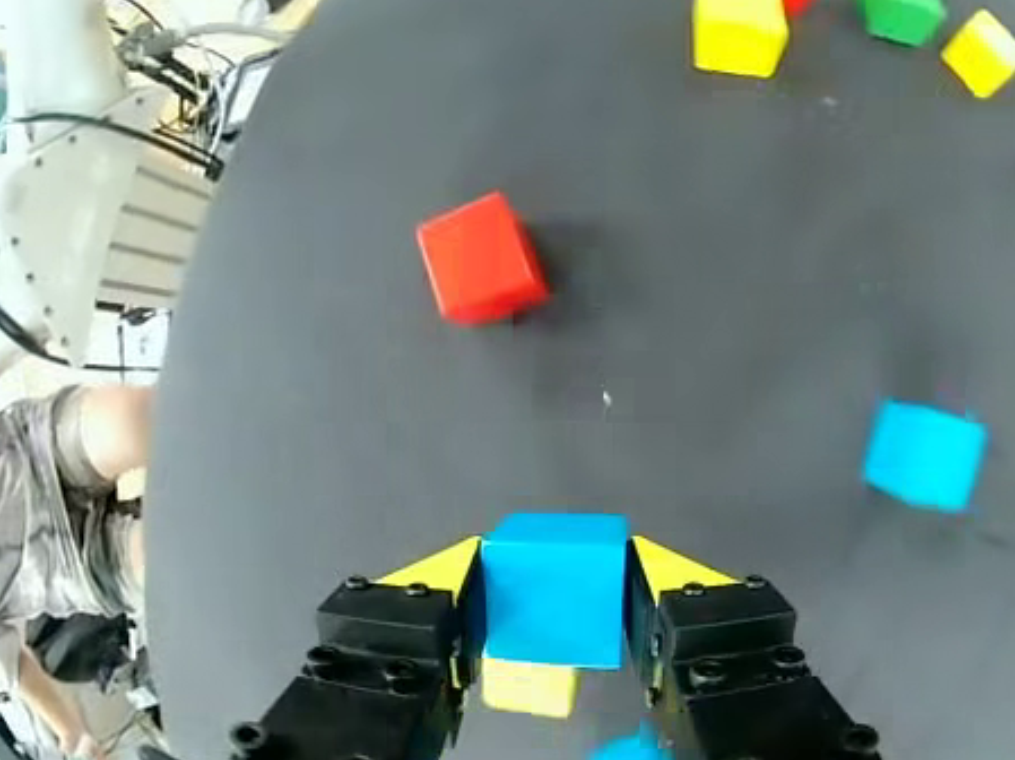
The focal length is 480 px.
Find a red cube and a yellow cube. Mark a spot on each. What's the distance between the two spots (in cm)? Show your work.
Red cube: pixel (480, 261), depth ≈ 13.4 cm
Yellow cube: pixel (742, 26), depth ≈ 12.7 cm
Offset across the image ≈ 12.3 cm
Depth offset = 13.4 - 12.7 = 0.7 cm
Total distance = √(offset across the image² + depth offset²) = √(12.3² + 0.7²) = 12.3 cm
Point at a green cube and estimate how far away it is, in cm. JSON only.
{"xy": [903, 23], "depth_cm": 13.2}
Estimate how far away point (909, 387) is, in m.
0.146
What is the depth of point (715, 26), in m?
0.130
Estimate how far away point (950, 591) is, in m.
0.141
